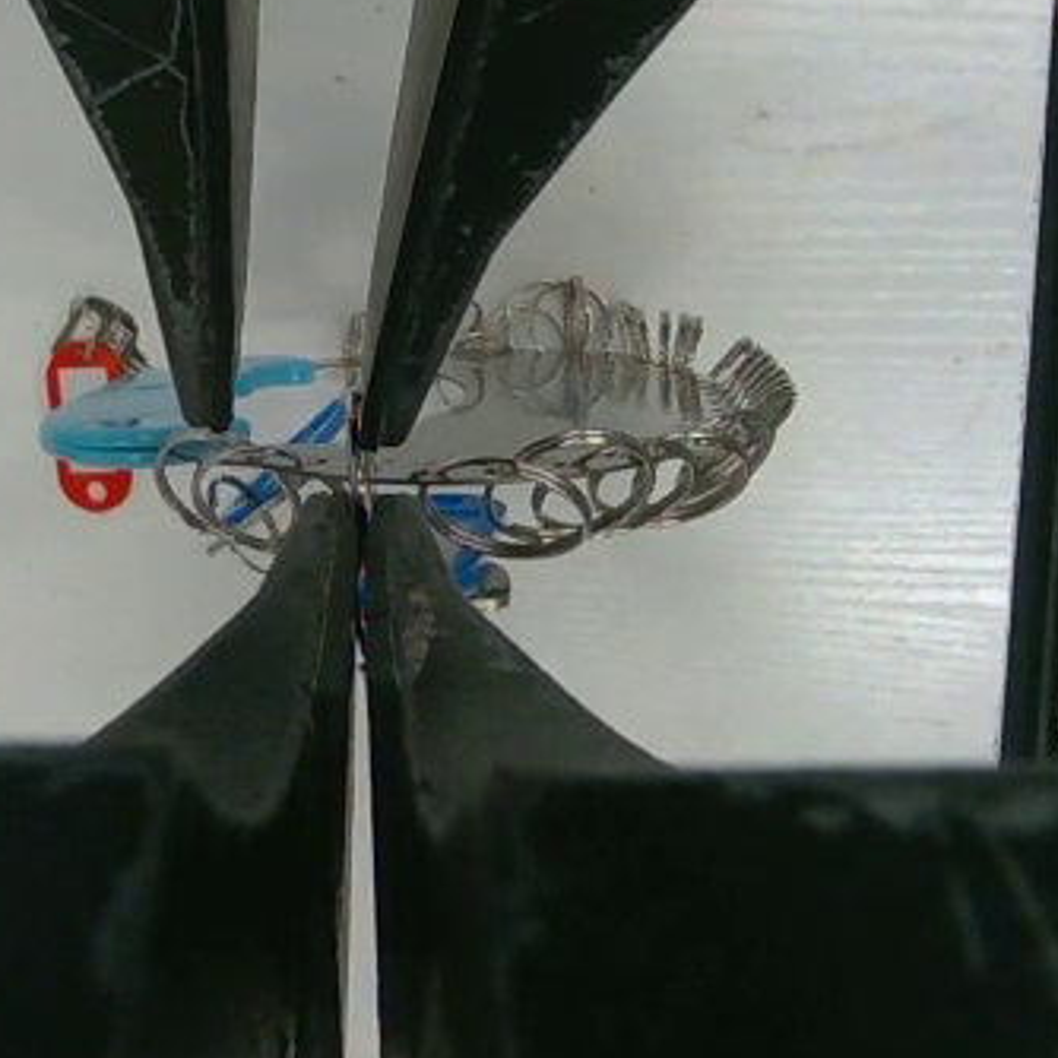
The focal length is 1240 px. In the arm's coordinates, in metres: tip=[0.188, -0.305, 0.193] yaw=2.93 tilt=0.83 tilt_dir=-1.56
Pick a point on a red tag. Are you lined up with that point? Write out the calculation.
Red tag: pixel (77, 356)
Where the gripper would land if lowered straight down: (531, 375)
Offset right in the picture ~ -0.124 m
Offset up in the picture ~ 0.004 m
Picture right, in the arm's axes = (cos(yaw), sin(yaw)) = (cos(2.93), sin(2.93)) = (-0.978, 0.210)
Picture up, in the arm's axes = (-sin(yaw), cos(yaw)) = (-0.210, -0.978)
Move = offset right * picture right + offset up * picture up = -0.124 * (-0.978, 0.210) + 0.004 * (-0.210, -0.978) = (0.120, -0.030) m
Goal = tip + move = (0.188, -0.305) + (0.120, -0.030) = (0.308, -0.335) m
Distance to move = sqrt(0.120**2 + (-0.030)**2) = 0.124 m
Lined up (within 0.02 m)? 0.124 >= 0.02, so no
